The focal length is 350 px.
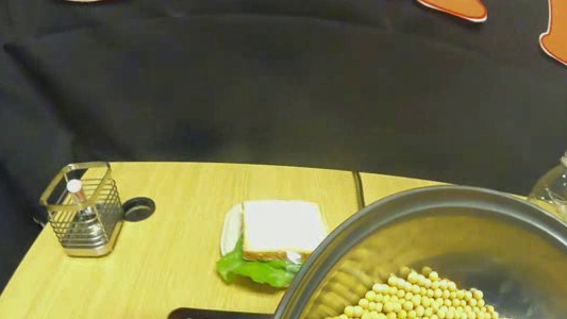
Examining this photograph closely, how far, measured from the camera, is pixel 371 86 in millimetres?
565

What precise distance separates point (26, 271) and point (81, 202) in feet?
0.48

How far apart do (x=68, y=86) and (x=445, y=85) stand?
0.69 m

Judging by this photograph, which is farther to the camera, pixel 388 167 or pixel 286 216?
pixel 388 167

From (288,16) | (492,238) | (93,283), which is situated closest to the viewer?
(492,238)

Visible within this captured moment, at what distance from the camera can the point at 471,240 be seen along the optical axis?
20.1 centimetres

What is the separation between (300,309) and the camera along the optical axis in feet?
0.43

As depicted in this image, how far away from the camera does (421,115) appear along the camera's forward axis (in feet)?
1.92

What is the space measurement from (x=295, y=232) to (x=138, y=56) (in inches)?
16.94

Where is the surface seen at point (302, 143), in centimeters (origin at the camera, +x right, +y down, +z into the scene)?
(3.5, -3.5, 61.9)

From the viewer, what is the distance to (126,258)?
1.154ft

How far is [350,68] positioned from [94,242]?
19.24 inches

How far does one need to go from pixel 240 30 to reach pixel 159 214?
0.35m

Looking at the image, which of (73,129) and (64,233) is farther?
(73,129)

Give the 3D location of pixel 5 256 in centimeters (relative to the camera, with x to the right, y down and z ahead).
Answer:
(-57.3, 19.3, 49.8)

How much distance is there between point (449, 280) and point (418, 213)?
71mm

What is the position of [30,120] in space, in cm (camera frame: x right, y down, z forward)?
(-50.3, -13.1, 55.8)

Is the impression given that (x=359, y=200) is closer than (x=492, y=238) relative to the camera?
No

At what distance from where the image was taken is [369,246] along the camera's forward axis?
180 mm

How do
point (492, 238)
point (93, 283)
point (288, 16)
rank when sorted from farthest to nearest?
point (288, 16) → point (93, 283) → point (492, 238)

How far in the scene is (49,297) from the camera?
0.28 metres

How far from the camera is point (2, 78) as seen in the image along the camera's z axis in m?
0.49

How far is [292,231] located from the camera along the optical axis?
1.222ft
